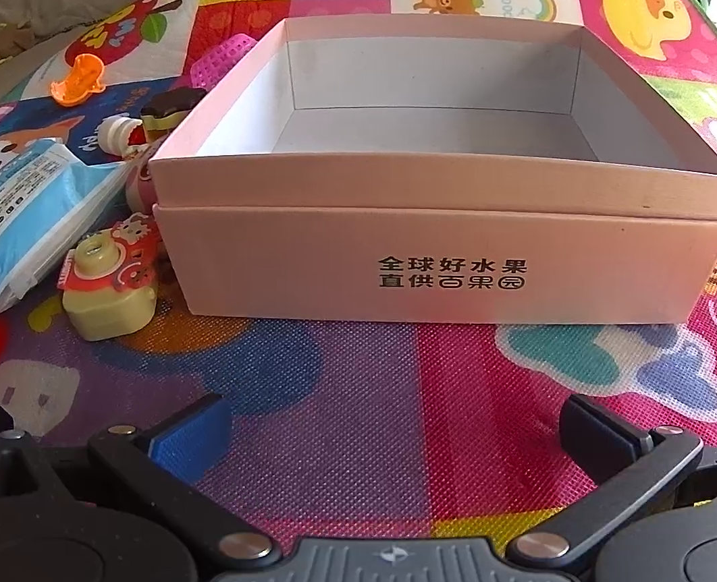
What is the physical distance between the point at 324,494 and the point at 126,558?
0.094 m

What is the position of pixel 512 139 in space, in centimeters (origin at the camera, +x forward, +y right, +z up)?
(28.7, 9.3, 9.3)

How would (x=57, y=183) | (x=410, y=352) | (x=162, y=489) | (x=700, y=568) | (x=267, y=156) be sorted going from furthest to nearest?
(x=57, y=183) > (x=410, y=352) > (x=267, y=156) > (x=162, y=489) > (x=700, y=568)

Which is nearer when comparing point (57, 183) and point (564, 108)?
point (57, 183)

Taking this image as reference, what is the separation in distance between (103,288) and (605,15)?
0.528m

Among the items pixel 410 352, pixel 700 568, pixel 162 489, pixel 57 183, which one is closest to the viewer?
pixel 700 568

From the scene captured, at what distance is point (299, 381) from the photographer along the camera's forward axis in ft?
0.562

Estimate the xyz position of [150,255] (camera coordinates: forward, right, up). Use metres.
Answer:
(0.195, -0.086, 0.014)

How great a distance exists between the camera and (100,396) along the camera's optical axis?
0.168m

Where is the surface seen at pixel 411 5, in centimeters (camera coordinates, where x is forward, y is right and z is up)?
(44.0, 4.9, 28.3)

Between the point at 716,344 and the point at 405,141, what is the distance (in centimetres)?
20.4

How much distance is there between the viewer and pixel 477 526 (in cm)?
12.9

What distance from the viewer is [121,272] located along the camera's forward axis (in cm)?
18.7

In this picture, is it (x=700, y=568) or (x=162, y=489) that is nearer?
(x=700, y=568)

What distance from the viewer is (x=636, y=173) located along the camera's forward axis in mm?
132

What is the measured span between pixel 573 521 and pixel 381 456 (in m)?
0.092

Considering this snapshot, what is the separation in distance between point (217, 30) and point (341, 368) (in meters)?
0.410

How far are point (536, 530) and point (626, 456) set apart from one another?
0.043 m

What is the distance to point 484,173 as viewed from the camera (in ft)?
0.425

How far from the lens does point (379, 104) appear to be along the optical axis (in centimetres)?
33.0

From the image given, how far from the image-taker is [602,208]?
14.4 centimetres

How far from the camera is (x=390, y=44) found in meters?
0.303

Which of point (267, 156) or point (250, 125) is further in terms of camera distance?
point (250, 125)
